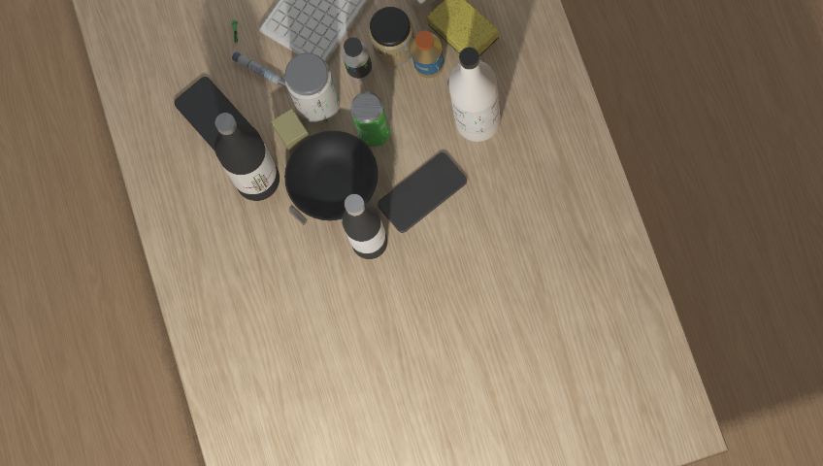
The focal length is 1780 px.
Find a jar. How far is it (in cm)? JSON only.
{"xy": [391, 36], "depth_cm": 292.6}
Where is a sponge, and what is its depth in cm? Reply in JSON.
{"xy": [462, 26], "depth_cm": 299.2}
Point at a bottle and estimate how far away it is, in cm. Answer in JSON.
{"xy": [356, 59], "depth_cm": 293.3}
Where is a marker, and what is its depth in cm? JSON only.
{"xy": [258, 69], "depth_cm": 302.2}
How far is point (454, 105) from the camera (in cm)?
284.3
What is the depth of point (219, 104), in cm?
301.8
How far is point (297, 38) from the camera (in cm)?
302.9
